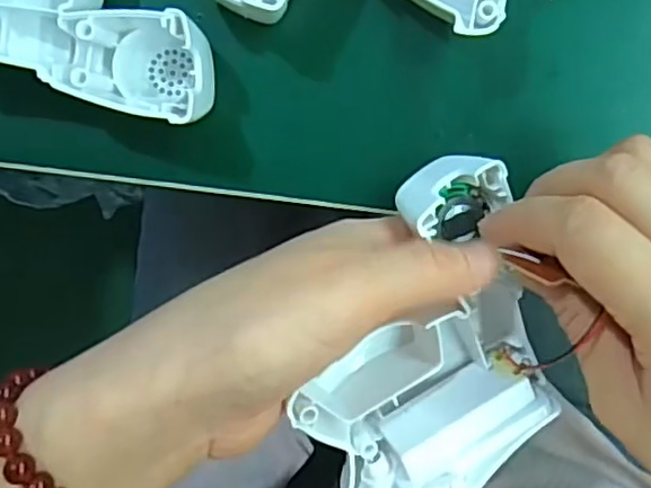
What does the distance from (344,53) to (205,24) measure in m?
0.06

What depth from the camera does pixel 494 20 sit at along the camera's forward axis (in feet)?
0.77

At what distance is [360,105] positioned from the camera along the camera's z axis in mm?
271

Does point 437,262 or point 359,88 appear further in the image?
point 359,88

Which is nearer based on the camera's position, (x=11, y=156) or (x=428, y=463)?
(x=428, y=463)

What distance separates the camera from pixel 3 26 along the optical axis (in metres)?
0.26

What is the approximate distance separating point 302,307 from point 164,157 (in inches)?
4.42

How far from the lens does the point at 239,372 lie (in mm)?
200

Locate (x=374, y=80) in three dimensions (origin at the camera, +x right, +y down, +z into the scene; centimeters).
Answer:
(1.9, -6.5, 27.1)

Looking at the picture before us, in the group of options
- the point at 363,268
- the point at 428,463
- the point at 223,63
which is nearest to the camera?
the point at 363,268

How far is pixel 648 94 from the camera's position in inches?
10.35

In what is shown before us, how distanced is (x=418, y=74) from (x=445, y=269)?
0.294 feet

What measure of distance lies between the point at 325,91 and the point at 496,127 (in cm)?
6.9

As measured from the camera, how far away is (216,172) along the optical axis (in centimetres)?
28.1

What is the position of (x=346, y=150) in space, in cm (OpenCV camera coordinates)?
(0.9, -3.7, 27.3)

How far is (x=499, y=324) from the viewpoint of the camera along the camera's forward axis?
275 mm

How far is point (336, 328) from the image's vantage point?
20.5 centimetres

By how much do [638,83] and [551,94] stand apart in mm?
36

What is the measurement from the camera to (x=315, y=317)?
0.20m

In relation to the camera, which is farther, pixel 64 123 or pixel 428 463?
pixel 64 123

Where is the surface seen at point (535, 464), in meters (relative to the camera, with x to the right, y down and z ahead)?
(0.110, 0.114, 0.366)

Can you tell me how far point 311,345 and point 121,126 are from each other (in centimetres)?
13.2

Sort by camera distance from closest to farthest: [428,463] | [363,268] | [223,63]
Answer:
[363,268], [428,463], [223,63]
